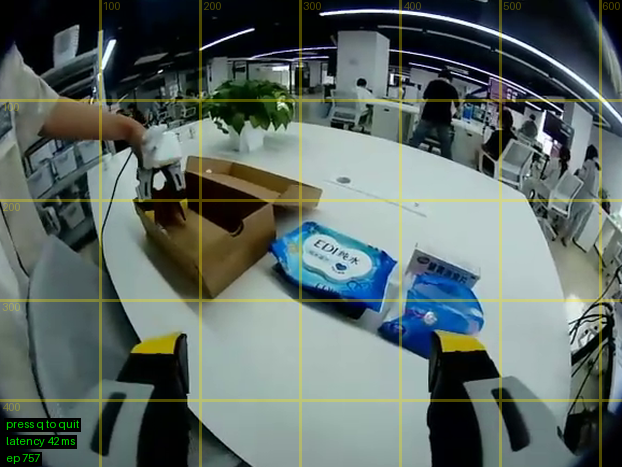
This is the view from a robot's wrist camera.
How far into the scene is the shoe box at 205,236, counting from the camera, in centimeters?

42.1 centimeters

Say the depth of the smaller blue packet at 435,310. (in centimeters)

23.5 centimeters

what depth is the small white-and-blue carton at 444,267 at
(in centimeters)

29.5 centimeters

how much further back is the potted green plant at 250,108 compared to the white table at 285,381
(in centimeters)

47.3 centimeters

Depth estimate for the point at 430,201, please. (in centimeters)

55.1 centimeters

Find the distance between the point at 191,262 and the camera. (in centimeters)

27.1 centimeters

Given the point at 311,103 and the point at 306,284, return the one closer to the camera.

the point at 306,284

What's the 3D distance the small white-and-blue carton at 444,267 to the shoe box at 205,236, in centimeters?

43.4 centimeters

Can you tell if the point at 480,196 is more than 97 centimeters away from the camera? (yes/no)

no

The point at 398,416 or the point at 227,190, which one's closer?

the point at 398,416

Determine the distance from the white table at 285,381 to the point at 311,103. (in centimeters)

590.4 centimeters

